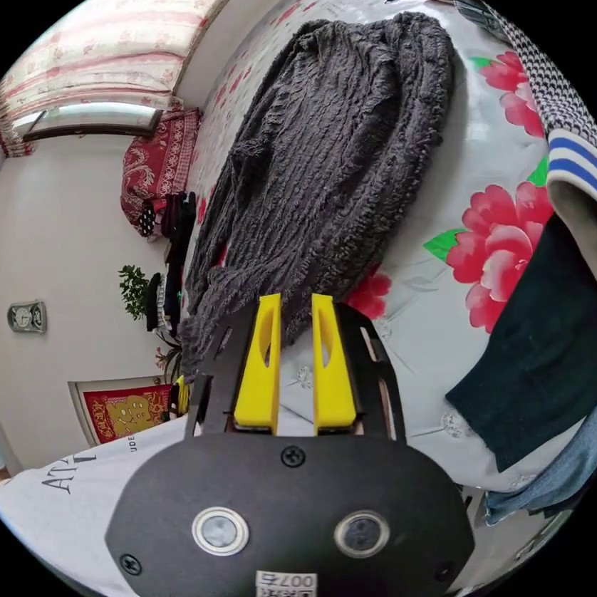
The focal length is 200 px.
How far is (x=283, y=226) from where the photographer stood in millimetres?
336

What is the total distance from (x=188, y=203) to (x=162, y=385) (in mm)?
2391

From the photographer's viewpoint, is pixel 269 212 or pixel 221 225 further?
pixel 221 225

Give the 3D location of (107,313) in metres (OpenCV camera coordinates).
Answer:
(-2.289, 0.163, 1.730)

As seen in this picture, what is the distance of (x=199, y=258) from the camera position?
0.751m

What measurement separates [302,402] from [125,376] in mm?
2809

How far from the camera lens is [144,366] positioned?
2002mm

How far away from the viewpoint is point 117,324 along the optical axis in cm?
181.2

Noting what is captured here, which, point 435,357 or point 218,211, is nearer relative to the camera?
point 435,357

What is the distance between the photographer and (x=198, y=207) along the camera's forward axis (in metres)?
1.060

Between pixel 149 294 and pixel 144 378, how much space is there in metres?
1.658

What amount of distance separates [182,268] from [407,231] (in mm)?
1557

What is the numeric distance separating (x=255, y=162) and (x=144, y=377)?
2897 millimetres

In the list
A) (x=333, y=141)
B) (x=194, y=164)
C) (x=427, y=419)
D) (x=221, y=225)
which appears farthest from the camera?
(x=194, y=164)

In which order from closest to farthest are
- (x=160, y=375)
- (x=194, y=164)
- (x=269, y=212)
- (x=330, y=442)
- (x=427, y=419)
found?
1. (x=330, y=442)
2. (x=427, y=419)
3. (x=269, y=212)
4. (x=194, y=164)
5. (x=160, y=375)

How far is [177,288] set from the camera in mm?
1361

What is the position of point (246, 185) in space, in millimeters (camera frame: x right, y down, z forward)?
(-115, -258, 406)

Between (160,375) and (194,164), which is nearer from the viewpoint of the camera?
(194,164)

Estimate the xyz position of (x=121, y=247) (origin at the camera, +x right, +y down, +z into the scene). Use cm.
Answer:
(-214.8, -64.6, 181.2)

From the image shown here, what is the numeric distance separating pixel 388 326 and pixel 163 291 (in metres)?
1.562

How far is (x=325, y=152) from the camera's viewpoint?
0.267 m

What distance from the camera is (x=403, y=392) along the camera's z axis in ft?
0.619

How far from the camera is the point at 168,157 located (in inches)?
59.43
